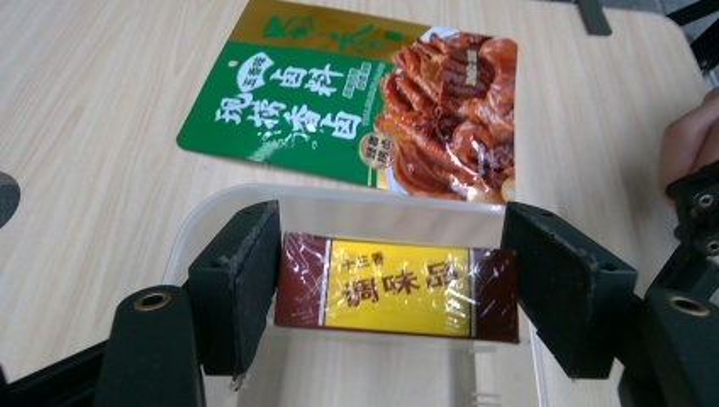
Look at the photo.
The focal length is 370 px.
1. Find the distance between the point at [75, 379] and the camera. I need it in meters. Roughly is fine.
0.06m
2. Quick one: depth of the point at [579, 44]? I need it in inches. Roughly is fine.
12in
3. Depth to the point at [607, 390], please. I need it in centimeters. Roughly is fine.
20cm
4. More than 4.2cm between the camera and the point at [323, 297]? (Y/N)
Y
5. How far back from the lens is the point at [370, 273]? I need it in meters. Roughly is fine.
0.09m
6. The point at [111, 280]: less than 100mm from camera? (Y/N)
N
